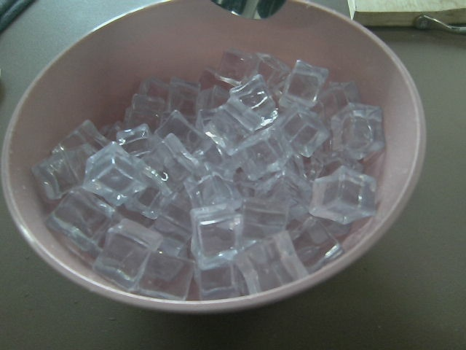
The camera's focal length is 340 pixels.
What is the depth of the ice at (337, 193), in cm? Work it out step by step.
Physical size ≈ 2.8 cm
Endpoints: (313, 190), (374, 199)
Size in pixels = √((374 − 313)² + (199 − 190)²) = 62 px
Depth = focal length × physical size / size in pixels = 340 × 2.8 / 62 = 15.4 cm
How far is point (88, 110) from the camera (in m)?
0.215
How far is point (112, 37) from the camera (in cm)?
22.0
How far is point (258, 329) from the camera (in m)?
0.198
